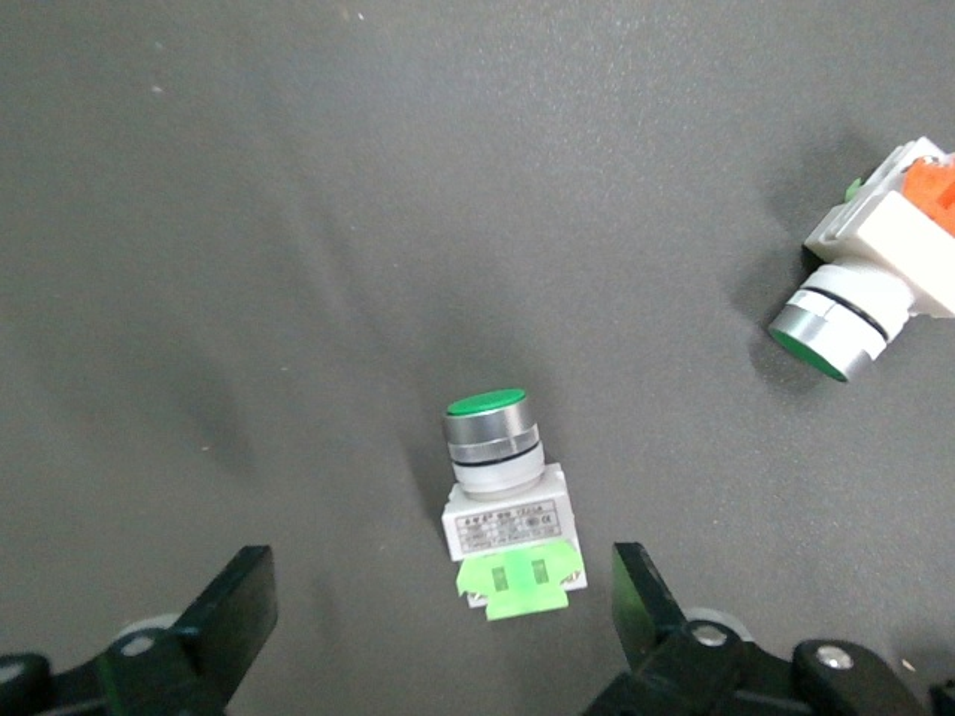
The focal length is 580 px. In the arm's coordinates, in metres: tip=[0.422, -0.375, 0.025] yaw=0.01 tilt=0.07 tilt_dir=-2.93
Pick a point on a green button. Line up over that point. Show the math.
Green button: pixel (503, 494)
Going straight down, the gripper lands at: (446, 578)
Error right in the picture ~ 0.016 m
Error up in the picture ~ 0.024 m
Picture right, in the arm's axes = (cos(yaw), sin(yaw)) = (cos(0.01), sin(0.01)) = (1.000, 0.010)
Picture up, in the arm's axes = (-sin(yaw), cos(yaw)) = (-0.010, 1.000)
Move = error right * picture right + error up * picture up = 0.016 * (1.000, 0.010) + 0.024 * (-0.010, 1.000) = (0.016, 0.024) m
Goal = tip + move = (0.422, -0.375) + (0.016, 0.024) = (0.438, -0.351) m
Length of the move = sqrt(0.016**2 + 0.024**2) = 0.029 m
Lined up before moving (within 0.02 m)? 0.029 >= 0.02, so no
